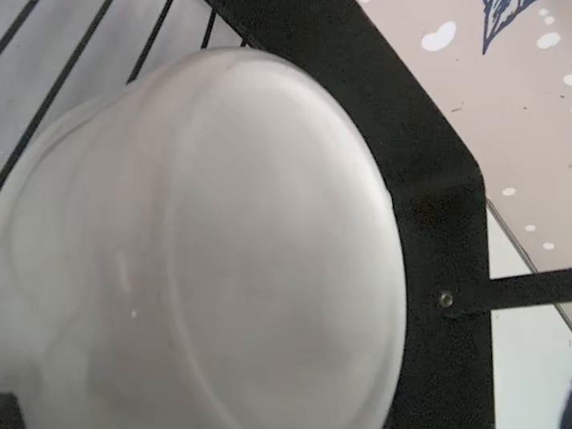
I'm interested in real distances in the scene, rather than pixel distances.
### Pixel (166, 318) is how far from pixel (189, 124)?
Around 37 mm, point to point.

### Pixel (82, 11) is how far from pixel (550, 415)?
Around 443 mm, point to point.

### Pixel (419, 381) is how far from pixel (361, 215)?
Around 110 mm, point to point.

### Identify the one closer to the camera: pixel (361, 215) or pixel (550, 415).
It looks like pixel (361, 215) is nearer.

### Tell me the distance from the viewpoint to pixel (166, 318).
It's about 104 mm away.

